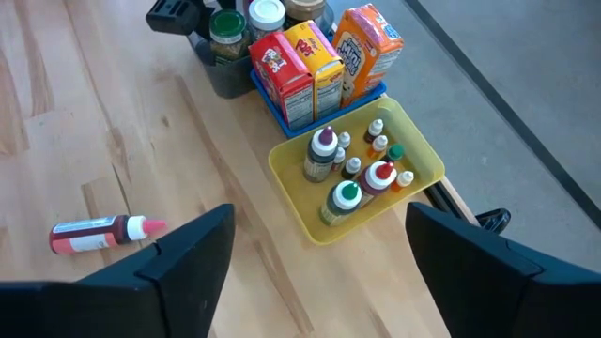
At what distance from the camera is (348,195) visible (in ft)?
1.007

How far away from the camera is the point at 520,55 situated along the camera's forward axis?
1.683 meters

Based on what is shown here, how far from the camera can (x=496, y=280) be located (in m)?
0.066

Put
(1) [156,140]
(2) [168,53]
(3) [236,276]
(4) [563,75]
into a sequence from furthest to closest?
(4) [563,75] > (2) [168,53] > (1) [156,140] > (3) [236,276]

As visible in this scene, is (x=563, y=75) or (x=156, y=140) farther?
(x=563, y=75)

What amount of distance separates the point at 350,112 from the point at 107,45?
0.394 m

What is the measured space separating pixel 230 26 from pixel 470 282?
37.3cm

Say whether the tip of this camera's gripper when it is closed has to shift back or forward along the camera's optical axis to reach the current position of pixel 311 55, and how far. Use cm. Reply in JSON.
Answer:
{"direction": "forward", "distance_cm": 22.3}

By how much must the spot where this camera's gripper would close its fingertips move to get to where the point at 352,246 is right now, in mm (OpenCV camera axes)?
(59, 81, 281)

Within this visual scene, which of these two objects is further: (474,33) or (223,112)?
(474,33)

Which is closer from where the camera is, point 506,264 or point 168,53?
point 506,264

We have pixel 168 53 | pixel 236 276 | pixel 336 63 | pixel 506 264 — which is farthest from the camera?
pixel 168 53

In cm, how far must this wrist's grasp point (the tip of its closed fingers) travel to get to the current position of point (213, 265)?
4.2

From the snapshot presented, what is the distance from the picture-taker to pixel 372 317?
361mm

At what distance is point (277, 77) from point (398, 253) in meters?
0.264

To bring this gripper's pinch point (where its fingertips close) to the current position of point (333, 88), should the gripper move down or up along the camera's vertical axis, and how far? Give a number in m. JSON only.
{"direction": "up", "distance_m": 0.115}

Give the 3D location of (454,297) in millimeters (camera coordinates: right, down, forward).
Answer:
(42, 34, 81)

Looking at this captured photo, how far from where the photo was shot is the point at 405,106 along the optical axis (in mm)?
1499

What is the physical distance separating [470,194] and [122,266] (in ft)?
5.006

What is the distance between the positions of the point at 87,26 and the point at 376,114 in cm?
47.3

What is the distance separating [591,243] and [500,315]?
1.774 meters

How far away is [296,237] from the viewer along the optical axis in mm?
389

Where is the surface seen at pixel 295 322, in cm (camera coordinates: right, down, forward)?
(-0.3, 17.8, 35.3)

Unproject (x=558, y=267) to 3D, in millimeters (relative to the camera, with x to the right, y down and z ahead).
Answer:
(53, 20, 62)

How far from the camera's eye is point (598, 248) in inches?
51.40

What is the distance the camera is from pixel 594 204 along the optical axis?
1.380m

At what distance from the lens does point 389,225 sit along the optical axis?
40.3 cm
